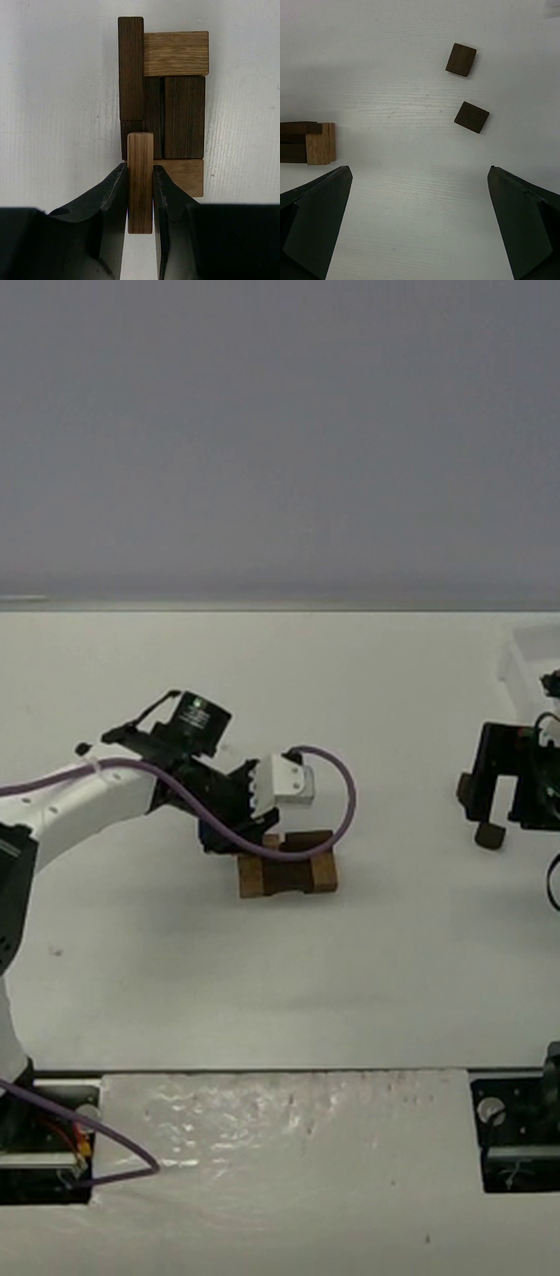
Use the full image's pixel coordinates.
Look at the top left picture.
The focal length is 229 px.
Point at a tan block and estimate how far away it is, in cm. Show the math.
Pixel: (140, 184)
Opposite edges: (140, 132), (140, 233)
Span in the image = 233 − 132 = 101 px
Physical span ≈ 5.9 cm
Distance = focal length × physical span ÷ span in the image = 229 × 5.9 ÷ 101 = 13.4 cm
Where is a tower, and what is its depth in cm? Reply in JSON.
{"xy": [166, 111], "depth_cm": 16.3}
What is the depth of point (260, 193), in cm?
20.3
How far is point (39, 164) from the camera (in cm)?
19.7
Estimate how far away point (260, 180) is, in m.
0.201
